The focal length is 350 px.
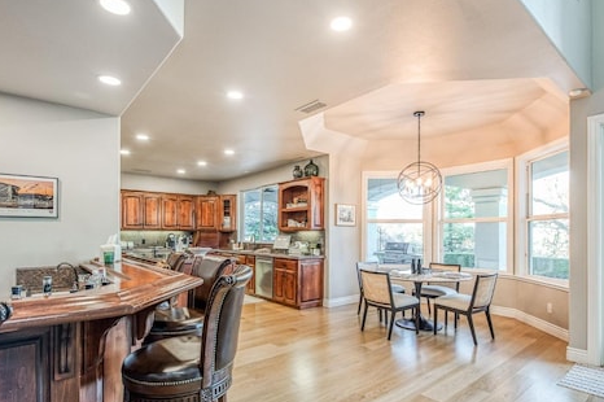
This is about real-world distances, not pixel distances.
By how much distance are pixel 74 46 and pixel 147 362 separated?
1905 millimetres

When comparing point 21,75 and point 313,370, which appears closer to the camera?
point 21,75

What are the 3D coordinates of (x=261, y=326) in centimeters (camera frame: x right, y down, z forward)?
(-58, 177, 476)

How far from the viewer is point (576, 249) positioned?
11.5 feet

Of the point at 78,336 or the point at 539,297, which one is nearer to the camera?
the point at 78,336

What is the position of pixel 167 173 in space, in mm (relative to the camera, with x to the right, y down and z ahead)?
(-3137, -622, 8167)

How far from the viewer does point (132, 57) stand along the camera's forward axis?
231cm

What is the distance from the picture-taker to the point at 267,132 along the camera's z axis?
4953mm

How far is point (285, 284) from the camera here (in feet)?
19.8

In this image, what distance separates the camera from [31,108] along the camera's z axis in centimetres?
300

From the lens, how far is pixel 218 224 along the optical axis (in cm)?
891

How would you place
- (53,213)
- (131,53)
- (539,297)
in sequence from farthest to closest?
(539,297) > (53,213) > (131,53)

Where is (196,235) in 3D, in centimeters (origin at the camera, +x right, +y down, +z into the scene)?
(-279, 93, 911)

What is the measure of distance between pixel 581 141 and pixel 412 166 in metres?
2.55

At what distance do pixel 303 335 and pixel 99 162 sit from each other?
3.01 m

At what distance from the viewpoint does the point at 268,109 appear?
4.03 meters

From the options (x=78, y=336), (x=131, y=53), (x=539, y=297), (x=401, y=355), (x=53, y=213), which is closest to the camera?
(x=78, y=336)

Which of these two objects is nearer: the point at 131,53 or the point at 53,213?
the point at 131,53

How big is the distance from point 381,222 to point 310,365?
12.0 feet

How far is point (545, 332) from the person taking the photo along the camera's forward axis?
173 inches

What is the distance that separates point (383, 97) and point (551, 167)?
97.9 inches

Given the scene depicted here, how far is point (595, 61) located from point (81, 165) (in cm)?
501

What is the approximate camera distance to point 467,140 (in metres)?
5.76
